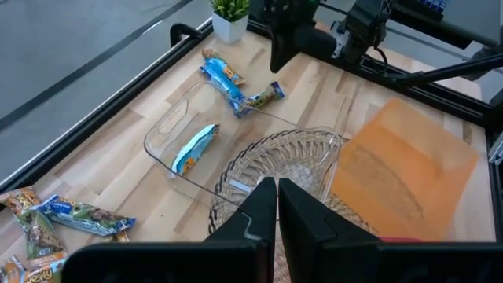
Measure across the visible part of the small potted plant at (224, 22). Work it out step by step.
Actual span ≈ 8.6 cm
Opposite edges: (212, 22), (247, 22)
Span in the image = 247 − 212 = 35 px
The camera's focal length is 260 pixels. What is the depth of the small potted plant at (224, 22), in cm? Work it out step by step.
Depth = focal length × actual span ÷ span in the image = 260 × 8.6 ÷ 35 = 63.9 cm
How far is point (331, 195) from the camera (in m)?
0.446
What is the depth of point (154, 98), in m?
0.523
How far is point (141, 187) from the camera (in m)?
0.414
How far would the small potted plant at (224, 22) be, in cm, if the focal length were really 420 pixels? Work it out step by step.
Depth = focal length × actual span ÷ span in the image = 420 × 8.6 ÷ 35 = 103.2 cm
